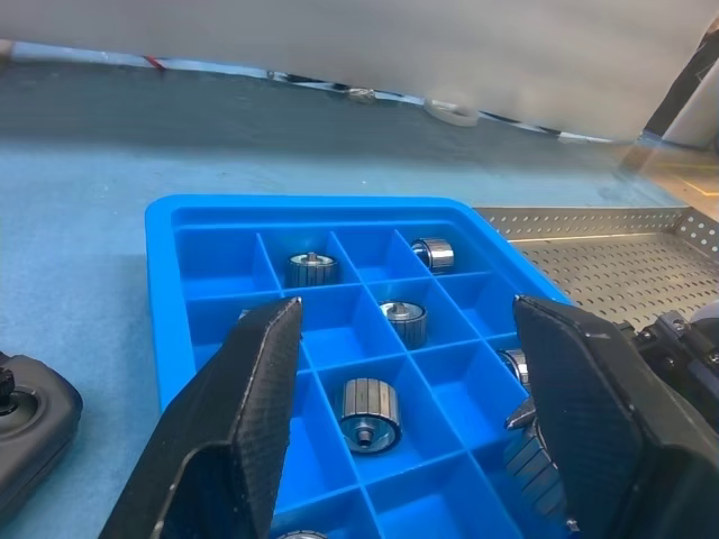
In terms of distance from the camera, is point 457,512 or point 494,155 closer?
point 457,512

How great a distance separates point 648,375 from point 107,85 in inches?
23.16

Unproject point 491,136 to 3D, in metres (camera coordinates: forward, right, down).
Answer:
(0.705, 0.210, -0.224)

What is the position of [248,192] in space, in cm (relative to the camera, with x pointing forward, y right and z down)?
(38.6, -9.9, -7.2)

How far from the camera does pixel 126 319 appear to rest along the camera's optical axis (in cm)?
24.5

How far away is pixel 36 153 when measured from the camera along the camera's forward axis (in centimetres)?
35.5

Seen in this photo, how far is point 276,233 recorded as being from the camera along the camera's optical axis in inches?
11.16

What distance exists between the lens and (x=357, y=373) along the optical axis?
222 mm

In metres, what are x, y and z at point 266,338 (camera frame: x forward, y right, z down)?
(0.080, -0.017, 0.012)

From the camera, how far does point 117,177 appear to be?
1.165 ft

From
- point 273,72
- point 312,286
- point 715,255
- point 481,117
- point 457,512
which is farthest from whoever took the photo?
point 481,117

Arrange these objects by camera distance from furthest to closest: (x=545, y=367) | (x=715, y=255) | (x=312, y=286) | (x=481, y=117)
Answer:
(x=481, y=117) → (x=715, y=255) → (x=312, y=286) → (x=545, y=367)

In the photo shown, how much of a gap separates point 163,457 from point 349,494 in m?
0.12

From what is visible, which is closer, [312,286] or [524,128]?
[312,286]

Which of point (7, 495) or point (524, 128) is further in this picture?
point (524, 128)

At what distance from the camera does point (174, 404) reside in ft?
0.22

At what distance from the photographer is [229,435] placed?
6.2cm

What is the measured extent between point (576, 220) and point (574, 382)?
445 millimetres

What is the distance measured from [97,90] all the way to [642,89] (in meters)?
0.90

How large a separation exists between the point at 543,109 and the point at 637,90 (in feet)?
0.66

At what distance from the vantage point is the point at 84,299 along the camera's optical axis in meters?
0.25

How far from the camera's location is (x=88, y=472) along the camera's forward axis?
180mm

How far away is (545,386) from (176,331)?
15.4 centimetres
